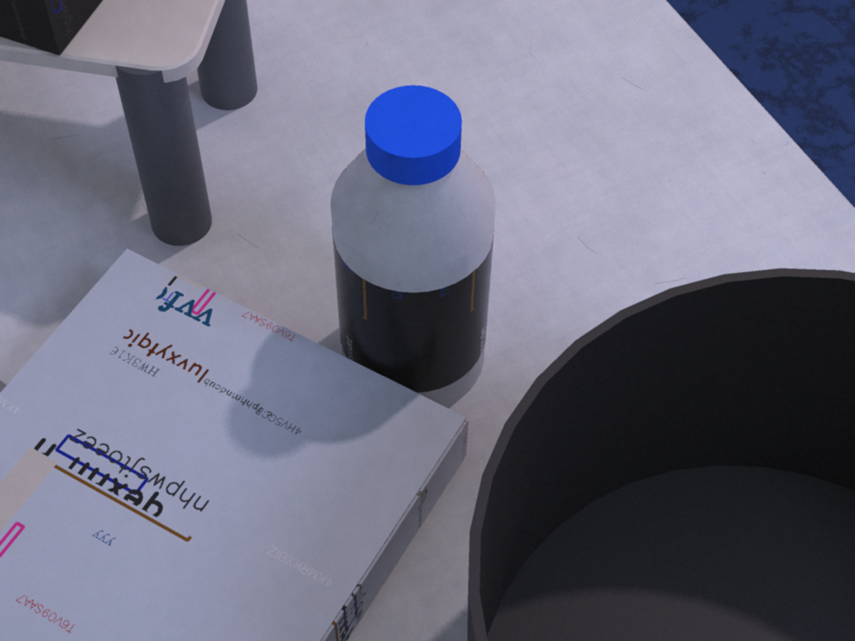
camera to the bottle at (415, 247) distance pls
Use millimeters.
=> Approximately 456 millimeters.
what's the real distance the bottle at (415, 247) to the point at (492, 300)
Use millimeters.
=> Approximately 113 millimeters.
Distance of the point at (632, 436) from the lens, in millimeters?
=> Approximately 483 millimeters.
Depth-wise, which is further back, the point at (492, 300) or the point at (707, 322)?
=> The point at (492, 300).
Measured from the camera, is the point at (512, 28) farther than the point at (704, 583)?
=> Yes.
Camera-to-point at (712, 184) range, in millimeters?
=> Approximately 599 millimeters.
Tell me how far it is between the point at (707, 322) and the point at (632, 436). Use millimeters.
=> Approximately 60 millimeters.
